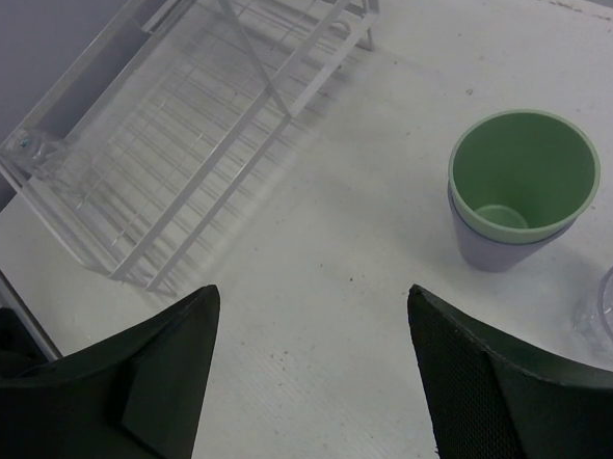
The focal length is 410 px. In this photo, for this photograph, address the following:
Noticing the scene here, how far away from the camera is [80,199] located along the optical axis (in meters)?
0.564

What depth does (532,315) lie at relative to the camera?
0.364m

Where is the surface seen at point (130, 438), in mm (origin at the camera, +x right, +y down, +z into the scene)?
(-34, 41, 79)

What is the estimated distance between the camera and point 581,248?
37.1 centimetres

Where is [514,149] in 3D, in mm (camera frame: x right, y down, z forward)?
(153, -59, 295)

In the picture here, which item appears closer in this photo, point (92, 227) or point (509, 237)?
point (509, 237)

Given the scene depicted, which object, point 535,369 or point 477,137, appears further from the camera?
point 477,137

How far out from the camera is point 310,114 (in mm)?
507

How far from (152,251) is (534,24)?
52.3 centimetres

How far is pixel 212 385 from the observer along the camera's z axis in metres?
0.429

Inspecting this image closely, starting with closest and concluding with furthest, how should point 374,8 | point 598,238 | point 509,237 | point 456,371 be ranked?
point 456,371 < point 509,237 < point 598,238 < point 374,8

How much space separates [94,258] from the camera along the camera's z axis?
38.6 centimetres

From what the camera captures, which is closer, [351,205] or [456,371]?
[456,371]

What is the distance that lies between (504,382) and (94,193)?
1.951 feet

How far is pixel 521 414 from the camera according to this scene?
0.215 feet

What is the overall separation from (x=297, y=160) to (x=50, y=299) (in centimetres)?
36.6

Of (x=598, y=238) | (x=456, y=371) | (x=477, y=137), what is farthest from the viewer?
(x=598, y=238)

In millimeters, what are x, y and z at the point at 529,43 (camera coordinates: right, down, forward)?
(252, -211, 455)

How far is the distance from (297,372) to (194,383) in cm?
30.5

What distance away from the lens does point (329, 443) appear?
14.86 inches

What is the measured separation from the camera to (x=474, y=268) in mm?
392

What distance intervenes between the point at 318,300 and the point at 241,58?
0.358 metres

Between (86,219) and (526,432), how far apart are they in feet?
1.930
